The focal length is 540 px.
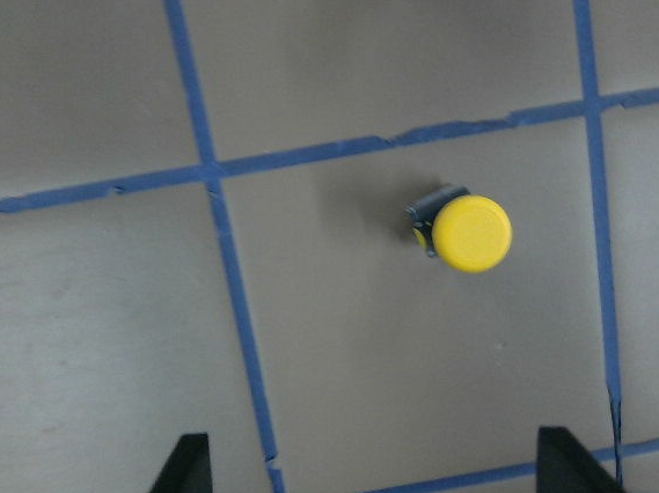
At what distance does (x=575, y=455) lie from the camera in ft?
0.412

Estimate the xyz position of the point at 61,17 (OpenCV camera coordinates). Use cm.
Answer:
(-15.2, -13.0, 30.5)

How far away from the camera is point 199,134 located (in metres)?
0.320

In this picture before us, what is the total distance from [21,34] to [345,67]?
187mm

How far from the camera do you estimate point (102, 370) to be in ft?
1.137

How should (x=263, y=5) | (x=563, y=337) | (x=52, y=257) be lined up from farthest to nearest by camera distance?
(x=563, y=337) > (x=52, y=257) > (x=263, y=5)

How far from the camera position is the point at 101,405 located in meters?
0.351

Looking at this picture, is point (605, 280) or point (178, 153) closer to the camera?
point (178, 153)

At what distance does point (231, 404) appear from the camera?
0.354m

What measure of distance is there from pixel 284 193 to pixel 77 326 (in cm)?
15.7

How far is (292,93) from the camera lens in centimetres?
31.8

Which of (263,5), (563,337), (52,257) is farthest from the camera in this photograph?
(563,337)

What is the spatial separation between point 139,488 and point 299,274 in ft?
0.606

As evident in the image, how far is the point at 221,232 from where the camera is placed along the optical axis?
332mm

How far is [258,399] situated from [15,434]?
16.1 cm

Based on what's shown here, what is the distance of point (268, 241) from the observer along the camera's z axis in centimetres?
33.4

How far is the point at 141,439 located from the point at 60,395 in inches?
2.34

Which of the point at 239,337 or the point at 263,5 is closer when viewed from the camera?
the point at 263,5

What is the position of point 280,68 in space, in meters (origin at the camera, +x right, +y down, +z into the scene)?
(-0.029, -0.105, 0.315)

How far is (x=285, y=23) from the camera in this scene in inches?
12.20

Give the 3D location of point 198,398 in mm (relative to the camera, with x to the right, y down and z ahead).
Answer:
(-86, 100, 353)

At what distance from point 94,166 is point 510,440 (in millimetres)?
324

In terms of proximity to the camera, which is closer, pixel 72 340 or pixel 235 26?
pixel 235 26
